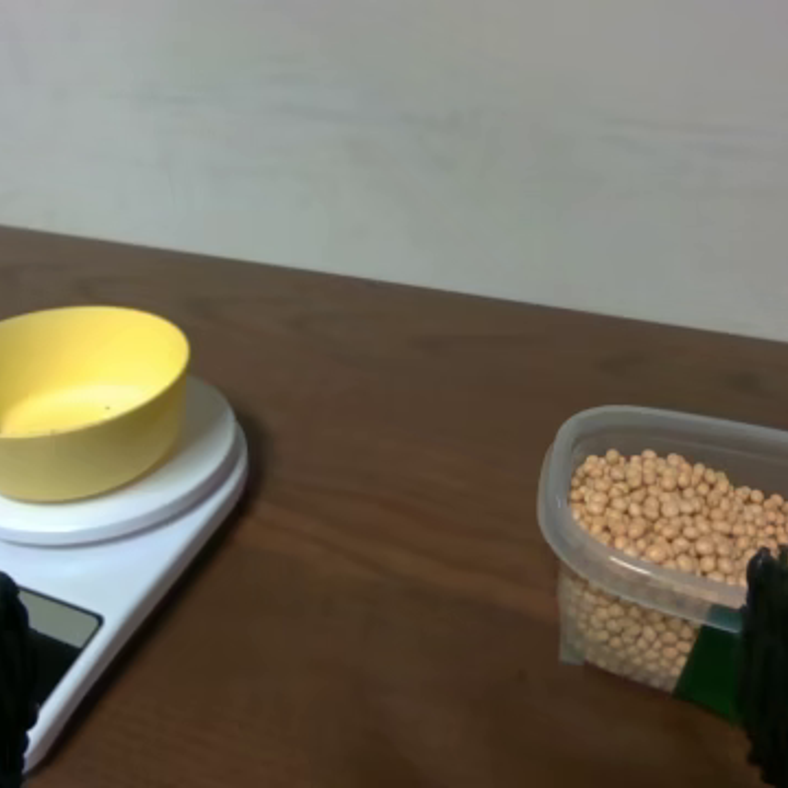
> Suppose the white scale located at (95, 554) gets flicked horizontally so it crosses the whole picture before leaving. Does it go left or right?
Right
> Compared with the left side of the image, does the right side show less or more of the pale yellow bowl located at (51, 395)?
Less
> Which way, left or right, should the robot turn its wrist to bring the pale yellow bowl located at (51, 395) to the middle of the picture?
Left
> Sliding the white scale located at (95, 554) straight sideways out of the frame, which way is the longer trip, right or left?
Right
